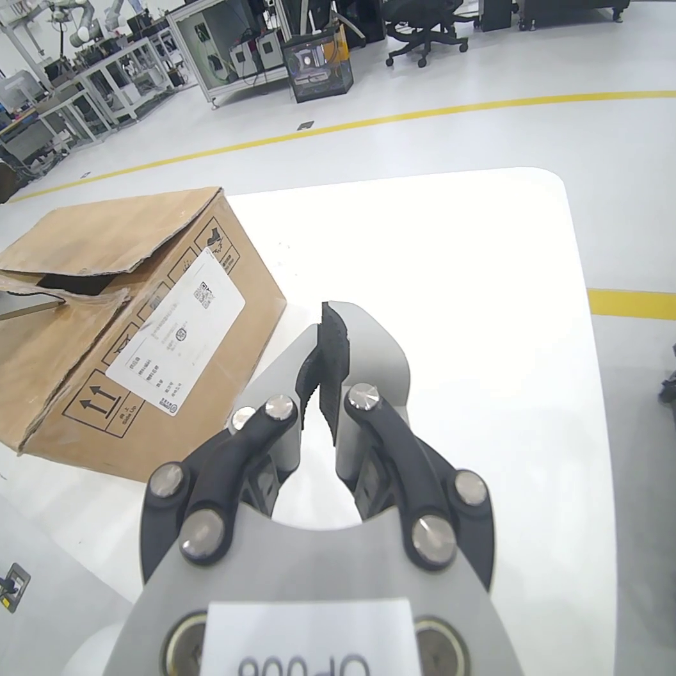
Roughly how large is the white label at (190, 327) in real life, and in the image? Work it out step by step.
Actual size: about 12.5 cm
Edges: (138, 395), (229, 277)
Size in the image = sqrt((229 - 138)^2 + (395 - 277)^2) = 149 px
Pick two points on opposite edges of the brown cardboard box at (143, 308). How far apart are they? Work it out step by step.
Actual size: about 23.2 cm
Edges: (7, 445), (235, 217)
Size in the image = sqrt((235 - 7)^2 + (445 - 217)^2) = 322 px
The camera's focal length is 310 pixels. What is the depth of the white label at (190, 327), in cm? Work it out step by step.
Depth = focal length * actual size / size in the image = 310 * 12.5 / 149 = 26.0 cm
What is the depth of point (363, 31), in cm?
282.3
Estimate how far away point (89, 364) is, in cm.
19.7
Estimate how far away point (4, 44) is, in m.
3.667
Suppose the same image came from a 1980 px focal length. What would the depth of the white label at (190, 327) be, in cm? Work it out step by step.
Depth = focal length * actual size / size in the image = 1980 * 12.5 / 149 = 166.1 cm
